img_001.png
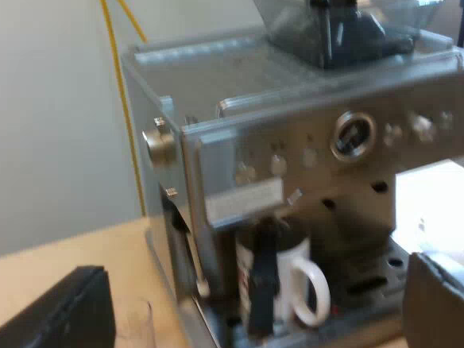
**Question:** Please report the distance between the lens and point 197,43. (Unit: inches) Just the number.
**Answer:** 21.4

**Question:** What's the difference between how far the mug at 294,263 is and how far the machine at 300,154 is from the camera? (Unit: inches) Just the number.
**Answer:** 3.5

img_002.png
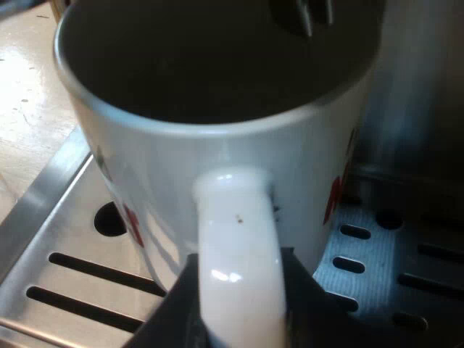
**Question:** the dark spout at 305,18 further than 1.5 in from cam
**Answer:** yes

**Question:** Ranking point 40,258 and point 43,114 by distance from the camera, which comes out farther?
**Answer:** point 43,114

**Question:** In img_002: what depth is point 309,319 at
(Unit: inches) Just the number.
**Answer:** 2.9

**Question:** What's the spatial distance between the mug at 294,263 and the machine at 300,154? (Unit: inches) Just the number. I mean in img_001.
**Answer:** 5.5

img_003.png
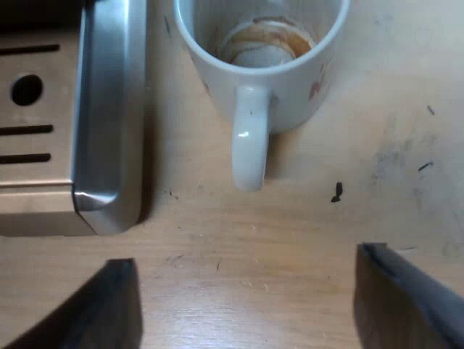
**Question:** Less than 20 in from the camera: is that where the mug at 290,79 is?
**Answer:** yes

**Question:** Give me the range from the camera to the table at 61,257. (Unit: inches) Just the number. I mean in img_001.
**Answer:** 29.2

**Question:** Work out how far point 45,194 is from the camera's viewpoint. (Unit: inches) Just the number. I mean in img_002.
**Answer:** 8.2

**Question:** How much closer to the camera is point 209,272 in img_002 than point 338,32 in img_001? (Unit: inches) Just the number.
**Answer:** 14.0

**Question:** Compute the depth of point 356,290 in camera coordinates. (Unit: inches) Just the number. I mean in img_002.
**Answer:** 6.7

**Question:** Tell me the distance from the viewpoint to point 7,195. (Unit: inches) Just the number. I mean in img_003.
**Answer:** 9.2

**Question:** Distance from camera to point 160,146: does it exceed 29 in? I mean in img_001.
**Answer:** no

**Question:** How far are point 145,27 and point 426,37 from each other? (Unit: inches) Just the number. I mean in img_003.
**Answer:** 7.2

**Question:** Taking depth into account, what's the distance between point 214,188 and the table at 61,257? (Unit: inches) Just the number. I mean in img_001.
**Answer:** 17.8

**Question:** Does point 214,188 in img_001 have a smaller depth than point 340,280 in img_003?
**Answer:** no

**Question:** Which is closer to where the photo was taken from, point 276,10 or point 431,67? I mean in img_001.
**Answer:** point 431,67

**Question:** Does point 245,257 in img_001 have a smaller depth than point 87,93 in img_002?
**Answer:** no

